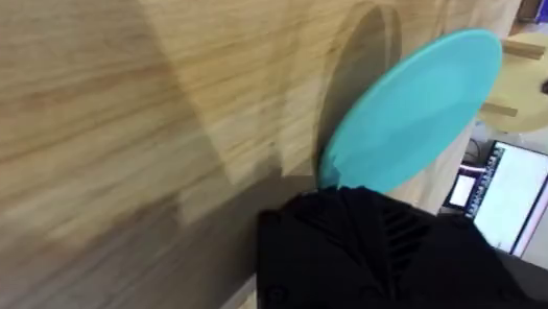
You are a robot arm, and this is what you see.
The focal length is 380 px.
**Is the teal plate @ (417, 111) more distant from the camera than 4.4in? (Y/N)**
Y

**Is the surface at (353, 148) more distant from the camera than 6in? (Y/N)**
Y

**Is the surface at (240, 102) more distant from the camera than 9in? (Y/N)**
N

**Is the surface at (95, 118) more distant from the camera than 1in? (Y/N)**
Y

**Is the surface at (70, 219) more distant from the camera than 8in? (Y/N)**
N

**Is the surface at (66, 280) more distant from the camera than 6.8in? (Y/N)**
N

